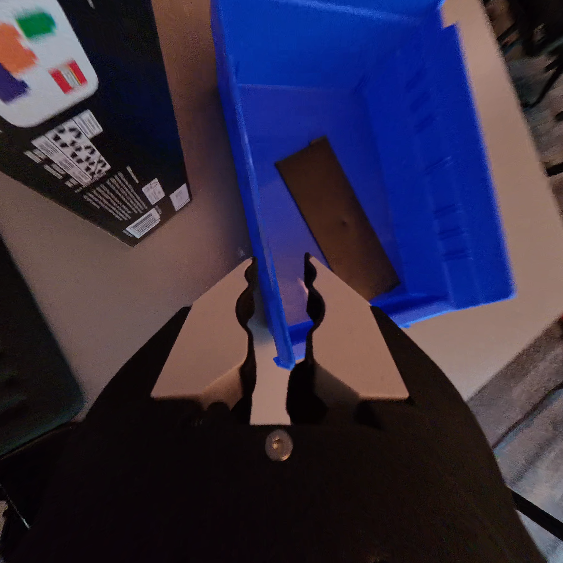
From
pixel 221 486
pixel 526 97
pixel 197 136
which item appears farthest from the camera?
pixel 526 97

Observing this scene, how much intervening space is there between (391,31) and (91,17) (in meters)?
0.287

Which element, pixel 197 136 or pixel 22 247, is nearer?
pixel 22 247

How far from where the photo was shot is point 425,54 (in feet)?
0.755

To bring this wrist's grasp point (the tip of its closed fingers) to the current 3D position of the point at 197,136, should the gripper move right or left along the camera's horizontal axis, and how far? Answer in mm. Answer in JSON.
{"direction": "left", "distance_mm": 84}

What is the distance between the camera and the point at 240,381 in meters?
0.070

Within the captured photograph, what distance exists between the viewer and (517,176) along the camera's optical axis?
0.374 m

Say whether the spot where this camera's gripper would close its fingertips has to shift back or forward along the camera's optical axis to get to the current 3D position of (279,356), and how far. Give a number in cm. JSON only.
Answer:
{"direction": "forward", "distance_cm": 2.1}

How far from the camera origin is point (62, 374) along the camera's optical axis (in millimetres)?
185

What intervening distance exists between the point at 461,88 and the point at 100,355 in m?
0.393

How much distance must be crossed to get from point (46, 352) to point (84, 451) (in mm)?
188

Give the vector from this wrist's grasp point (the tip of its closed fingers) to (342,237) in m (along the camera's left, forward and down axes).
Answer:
(-0.071, 0.124, -0.037)

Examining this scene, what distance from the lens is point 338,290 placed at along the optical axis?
103 millimetres

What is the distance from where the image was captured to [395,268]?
0.295 m

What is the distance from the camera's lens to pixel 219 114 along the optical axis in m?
0.244

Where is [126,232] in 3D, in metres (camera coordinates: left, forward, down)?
(0.118, 0.179, -0.037)

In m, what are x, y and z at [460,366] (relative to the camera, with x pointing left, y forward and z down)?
(-0.238, 0.315, 0.114)

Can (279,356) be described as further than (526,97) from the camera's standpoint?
No

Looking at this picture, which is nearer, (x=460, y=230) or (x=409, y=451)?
(x=409, y=451)

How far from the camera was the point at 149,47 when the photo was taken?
0.084 meters

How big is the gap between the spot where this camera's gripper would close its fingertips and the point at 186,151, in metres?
0.168

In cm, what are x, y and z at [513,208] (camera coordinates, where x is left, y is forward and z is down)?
(-36.1, 36.7, -11.4)

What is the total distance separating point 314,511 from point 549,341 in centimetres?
221.9

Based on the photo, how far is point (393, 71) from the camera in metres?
0.262

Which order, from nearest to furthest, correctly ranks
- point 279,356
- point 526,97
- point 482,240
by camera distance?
1. point 279,356
2. point 482,240
3. point 526,97

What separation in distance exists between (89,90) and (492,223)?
0.281 metres

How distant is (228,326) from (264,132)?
248 millimetres
